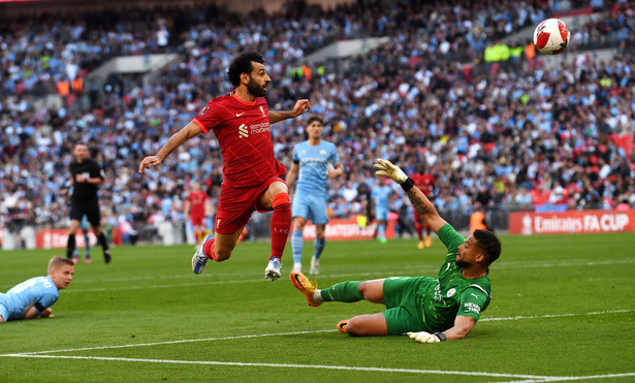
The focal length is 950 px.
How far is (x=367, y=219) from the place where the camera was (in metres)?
36.2

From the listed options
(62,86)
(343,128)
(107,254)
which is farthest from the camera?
(62,86)

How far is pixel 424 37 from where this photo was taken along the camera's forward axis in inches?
1790

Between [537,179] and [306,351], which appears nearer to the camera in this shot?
[306,351]

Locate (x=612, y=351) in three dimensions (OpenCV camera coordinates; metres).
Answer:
(2.20, 1.19, 7.09)

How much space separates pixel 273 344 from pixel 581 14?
3563 centimetres

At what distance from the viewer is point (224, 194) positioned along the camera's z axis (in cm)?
1044

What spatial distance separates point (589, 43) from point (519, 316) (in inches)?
1235

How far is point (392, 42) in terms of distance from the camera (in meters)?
46.3

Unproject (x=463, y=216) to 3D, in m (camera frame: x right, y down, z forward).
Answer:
(5.31, 0.90, 34.62)

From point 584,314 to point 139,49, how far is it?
4784 centimetres

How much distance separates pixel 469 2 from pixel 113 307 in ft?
118

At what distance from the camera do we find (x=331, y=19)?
2045 inches

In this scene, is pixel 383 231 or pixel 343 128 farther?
pixel 343 128

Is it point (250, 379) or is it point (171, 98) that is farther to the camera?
point (171, 98)

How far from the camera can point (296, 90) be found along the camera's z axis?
4641 cm

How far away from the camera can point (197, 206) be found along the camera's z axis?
30234 mm

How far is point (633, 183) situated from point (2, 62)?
37.3 meters

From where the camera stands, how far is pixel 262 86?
10109 millimetres

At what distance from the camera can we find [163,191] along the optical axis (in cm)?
4372

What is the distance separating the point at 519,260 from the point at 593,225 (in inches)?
565

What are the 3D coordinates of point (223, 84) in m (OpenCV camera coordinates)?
(-4.83, -5.52, 48.81)

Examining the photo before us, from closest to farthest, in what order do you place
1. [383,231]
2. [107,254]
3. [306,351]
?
1. [306,351]
2. [107,254]
3. [383,231]
